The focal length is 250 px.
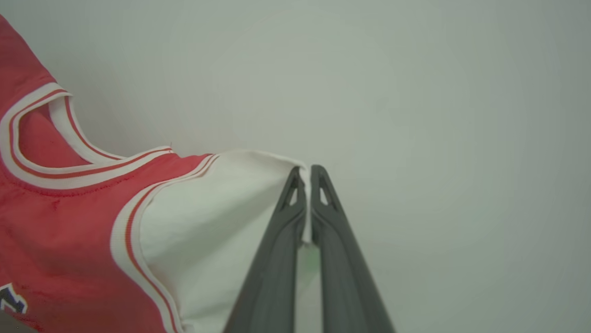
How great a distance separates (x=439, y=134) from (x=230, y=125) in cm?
25.8

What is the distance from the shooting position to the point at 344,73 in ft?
0.921

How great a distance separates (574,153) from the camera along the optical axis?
0.258 meters

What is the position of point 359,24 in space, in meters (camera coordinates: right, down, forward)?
(0.070, -0.156, 0.263)

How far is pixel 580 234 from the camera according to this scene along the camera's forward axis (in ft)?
0.940

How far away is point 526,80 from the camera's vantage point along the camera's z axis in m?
0.246

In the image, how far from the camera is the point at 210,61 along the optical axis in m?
0.306

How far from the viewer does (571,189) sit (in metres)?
0.270

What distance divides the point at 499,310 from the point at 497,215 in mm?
155

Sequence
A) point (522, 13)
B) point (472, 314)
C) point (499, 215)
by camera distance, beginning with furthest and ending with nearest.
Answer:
point (472, 314) > point (499, 215) > point (522, 13)

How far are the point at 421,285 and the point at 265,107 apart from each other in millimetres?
321

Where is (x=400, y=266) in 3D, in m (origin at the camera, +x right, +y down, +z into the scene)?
(0.144, 0.136, 0.335)

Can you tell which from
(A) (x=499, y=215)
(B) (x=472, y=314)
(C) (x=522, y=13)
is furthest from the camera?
(B) (x=472, y=314)

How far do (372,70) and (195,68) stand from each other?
0.217 m

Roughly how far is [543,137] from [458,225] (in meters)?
0.138

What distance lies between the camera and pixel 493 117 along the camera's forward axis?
26.3cm

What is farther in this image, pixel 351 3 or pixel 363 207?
pixel 363 207

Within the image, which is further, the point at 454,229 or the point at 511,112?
the point at 454,229

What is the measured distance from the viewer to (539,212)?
0.285 metres

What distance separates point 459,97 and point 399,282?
0.253 metres

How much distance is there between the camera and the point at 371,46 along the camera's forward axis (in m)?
0.267

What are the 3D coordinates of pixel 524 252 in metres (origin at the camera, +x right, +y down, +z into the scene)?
(0.299, 0.113, 0.304)

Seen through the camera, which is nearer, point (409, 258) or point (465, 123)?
point (465, 123)
